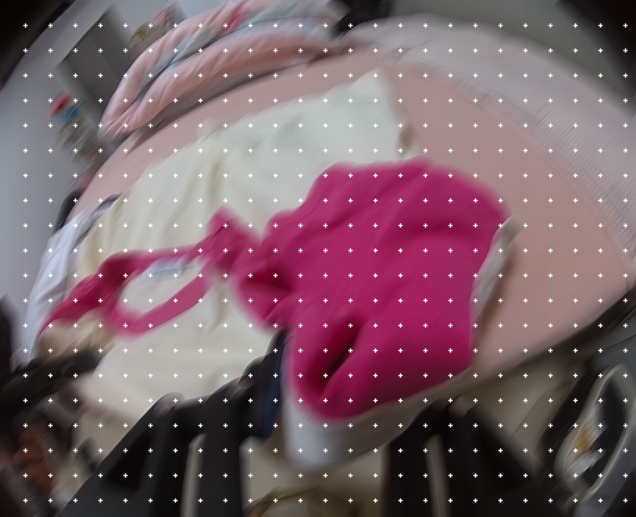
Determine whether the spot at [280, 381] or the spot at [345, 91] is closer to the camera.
The spot at [280, 381].
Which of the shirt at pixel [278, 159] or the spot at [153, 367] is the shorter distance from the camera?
The spot at [153, 367].
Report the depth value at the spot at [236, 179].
10.0 inches.
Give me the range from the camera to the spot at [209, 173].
10.9 inches.
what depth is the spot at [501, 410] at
3.7 inches.
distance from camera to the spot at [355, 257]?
4.9 inches.
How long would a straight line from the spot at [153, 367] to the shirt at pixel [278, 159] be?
9.0 inches.
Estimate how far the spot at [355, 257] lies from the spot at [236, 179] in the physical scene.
7.5 inches.
